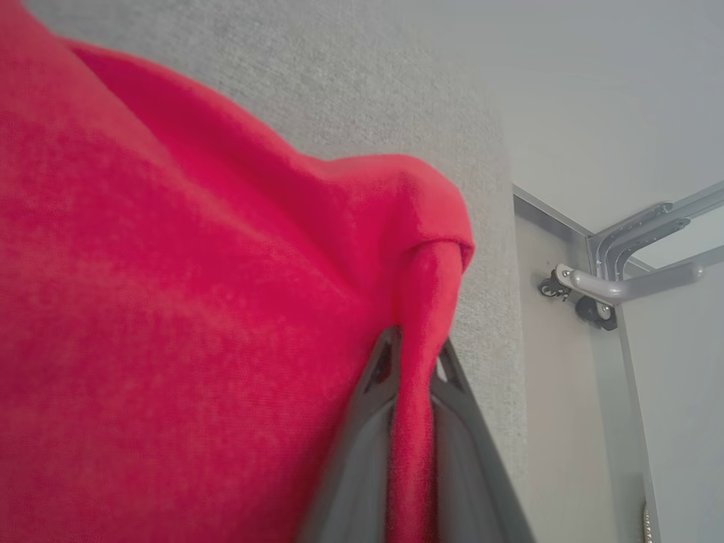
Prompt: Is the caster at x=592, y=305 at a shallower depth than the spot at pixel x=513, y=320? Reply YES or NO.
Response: NO

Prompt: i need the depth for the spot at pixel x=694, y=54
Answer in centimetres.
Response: It's about 41.7 centimetres away.

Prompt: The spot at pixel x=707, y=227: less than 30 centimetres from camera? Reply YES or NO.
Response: NO

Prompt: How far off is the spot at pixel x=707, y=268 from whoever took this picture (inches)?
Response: I'd estimate 21.3 inches.

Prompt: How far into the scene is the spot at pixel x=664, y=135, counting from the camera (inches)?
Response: Approximately 20.1 inches.

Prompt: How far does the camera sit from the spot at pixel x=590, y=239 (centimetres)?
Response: The camera is 73.6 centimetres from the spot at pixel x=590, y=239.

